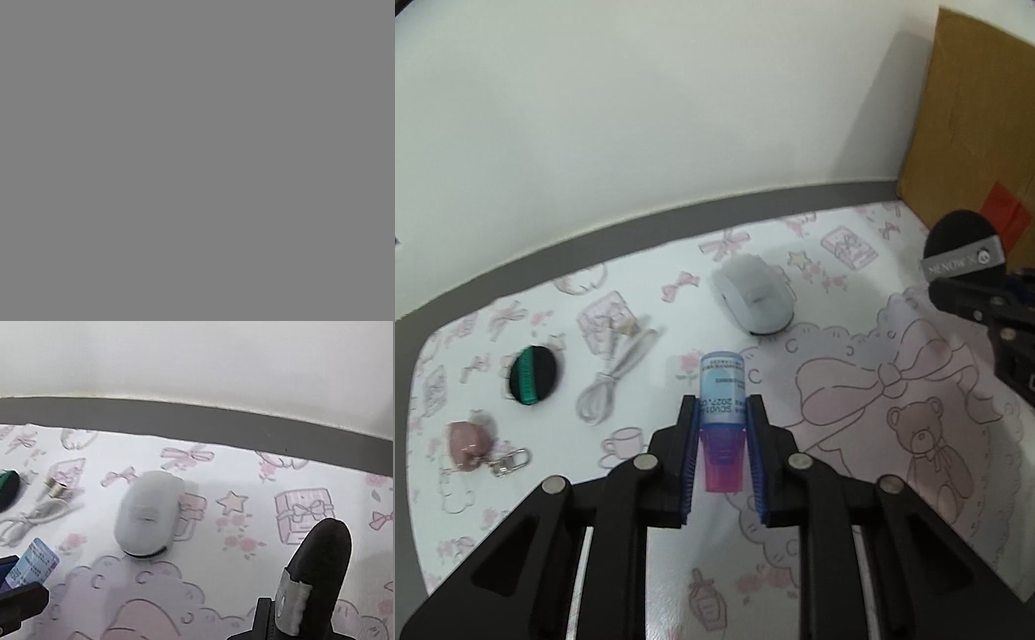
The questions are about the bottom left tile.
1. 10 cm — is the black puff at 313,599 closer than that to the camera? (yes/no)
Yes.
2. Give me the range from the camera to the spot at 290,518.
About 19.4 cm.
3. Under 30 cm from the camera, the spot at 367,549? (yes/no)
Yes.
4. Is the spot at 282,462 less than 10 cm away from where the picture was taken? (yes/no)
No.
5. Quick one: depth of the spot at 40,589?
About 15.1 cm.
